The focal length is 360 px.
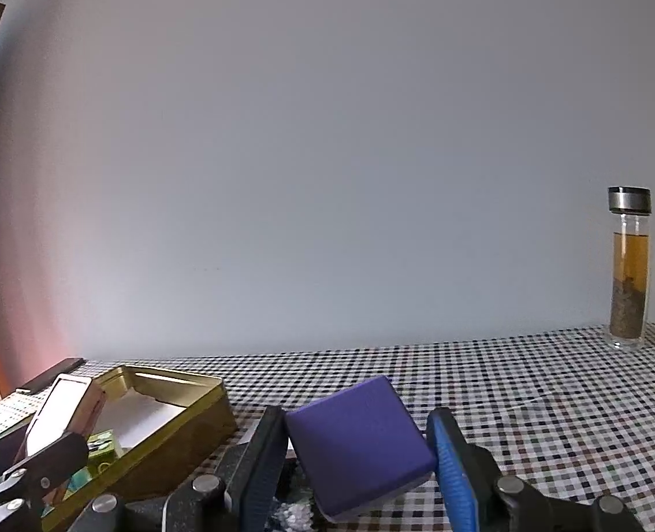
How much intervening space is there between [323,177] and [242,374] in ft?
0.94

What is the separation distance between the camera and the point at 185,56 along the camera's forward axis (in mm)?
491

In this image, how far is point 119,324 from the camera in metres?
0.59

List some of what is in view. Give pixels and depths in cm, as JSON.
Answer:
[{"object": "checked bench", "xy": [583, 446], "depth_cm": 19.6}, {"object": "purple box", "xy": [360, 449], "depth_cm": 9.4}]

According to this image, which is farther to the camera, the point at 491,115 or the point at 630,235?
the point at 491,115

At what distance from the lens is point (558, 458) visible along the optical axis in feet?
0.63

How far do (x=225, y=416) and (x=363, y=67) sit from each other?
465mm

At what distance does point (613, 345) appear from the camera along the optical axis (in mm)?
353

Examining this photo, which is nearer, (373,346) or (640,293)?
(640,293)

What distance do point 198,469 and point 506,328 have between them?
1.397 feet

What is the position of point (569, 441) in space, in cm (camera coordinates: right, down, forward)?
(19.2, 13.3, 20.7)

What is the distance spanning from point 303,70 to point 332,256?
0.914 feet

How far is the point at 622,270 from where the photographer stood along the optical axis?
13.26 inches

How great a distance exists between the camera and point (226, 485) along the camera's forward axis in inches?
2.73

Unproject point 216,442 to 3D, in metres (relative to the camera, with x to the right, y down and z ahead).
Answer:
(-0.104, 0.155, 0.280)

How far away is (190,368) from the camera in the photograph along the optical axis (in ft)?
1.62

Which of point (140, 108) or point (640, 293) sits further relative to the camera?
point (140, 108)

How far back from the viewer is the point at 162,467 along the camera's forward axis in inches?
8.61
